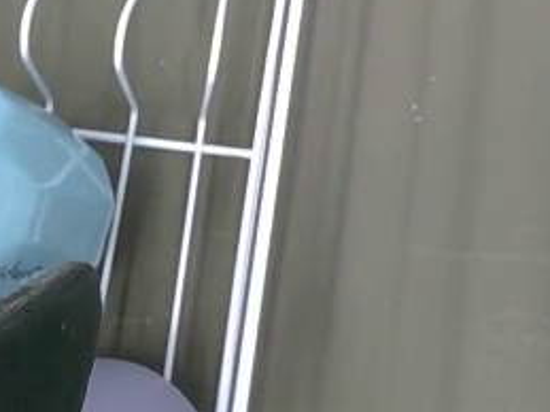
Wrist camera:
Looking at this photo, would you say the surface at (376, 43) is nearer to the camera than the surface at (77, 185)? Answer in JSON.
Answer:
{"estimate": false}
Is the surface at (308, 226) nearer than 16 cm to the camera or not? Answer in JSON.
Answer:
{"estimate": false}
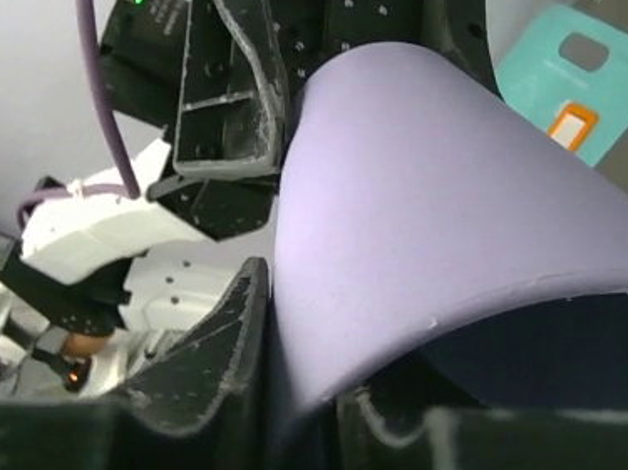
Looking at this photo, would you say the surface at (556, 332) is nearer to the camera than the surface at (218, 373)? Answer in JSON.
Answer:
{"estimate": false}
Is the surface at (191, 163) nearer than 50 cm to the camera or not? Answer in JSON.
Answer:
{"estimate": true}
